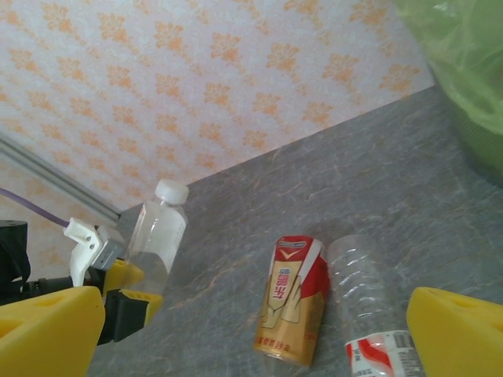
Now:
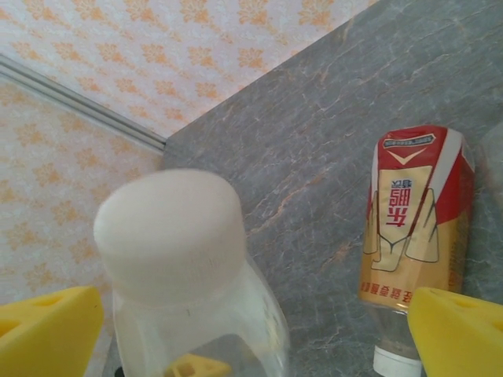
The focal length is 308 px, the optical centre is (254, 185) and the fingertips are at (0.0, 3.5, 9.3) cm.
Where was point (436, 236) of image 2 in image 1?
[299, 306]
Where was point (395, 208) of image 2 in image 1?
[279, 287]
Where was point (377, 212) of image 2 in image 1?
[269, 289]
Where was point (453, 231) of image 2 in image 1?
[310, 303]
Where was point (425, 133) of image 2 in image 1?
[301, 240]
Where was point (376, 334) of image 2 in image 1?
out of view
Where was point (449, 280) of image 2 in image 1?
[304, 335]
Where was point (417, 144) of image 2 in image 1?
[296, 246]
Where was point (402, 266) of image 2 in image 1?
[277, 325]
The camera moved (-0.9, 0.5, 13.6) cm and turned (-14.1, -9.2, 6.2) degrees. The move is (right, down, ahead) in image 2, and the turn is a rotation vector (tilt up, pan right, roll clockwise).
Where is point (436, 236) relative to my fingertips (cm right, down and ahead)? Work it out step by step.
In image 1: (299, 306)
Lens distortion: small
Corrected for the turn = (299, 306) rotated by (14.1, 9.2, -6.2) degrees = (356, 220)
Disparity in x = 356 − 436 = -80 px
Pixels from centre = 356 − 254 = 102 px
Depth = (focal length × move right − pixels from centre × move ahead) ÷ disparity = (308 × (-0.9) − 102 × 13.6) ÷ (-80) = (-277.2 − 1387.2) ÷ (-80) = -1664.4 ÷ (-80) = 20.8 cm
Right of the camera ≈ 12.4 cm
Down from the camera ≈ 3.4 cm
Offset = (right, down, depth) − fingertips = (12.4, 3.4, 20.8) − (0.0, 3.5, 9.3) = (12.4, -0.1, 11.5) cm
Between the fingers? no
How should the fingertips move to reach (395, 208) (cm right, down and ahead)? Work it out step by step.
In image 1: (279, 287)
Lens distortion: small
Corrected for the turn = (279, 287) rotated by (14.1, 9.2, -6.2) degrees = (334, 204)
Disparity in x = 334 − 395 = -61 px
Pixels from centre = 334 − 254 = 80 px
Depth = (focal length × move right − pixels from centre × move ahead) ÷ disparity = (308 × (-0.9) − 80 × 13.6) ÷ (-61) = (-277.2 − 1088) ÷ (-61) = -1365.2 ÷ (-61) = 22.4 cm
Right of the camera = (x − centre x) × depth ÷ focal length = (395 − 254) × 22.4 ÷ 308 = 10.3 cm
Down from the camera = (y − centre y) × depth ÷ focal length = (208 − 185) × 22.4 ÷ 308 = 1.7 cm
Offset = (right, down, depth) − fingertips = (10.3, 1.7, 22.4) − (0.0, 3.5, 9.3) = (10.3, -1.8, 13.1) cm
Between the fingers? no
